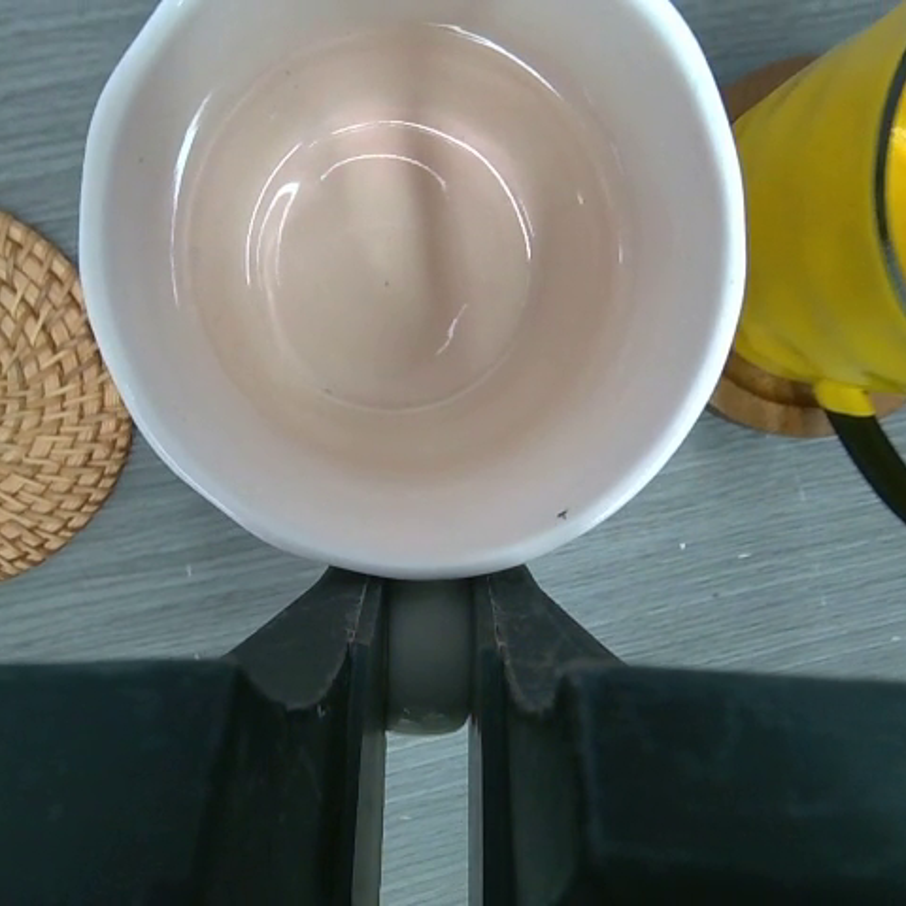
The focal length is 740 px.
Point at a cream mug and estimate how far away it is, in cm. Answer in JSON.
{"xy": [523, 461], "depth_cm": 11.8}
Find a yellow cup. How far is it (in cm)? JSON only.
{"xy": [889, 310], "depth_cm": 13.6}
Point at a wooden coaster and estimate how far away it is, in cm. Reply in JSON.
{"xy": [750, 397], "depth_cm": 21.8}
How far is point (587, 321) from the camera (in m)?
0.123
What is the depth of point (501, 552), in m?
0.104
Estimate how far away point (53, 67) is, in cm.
19.2
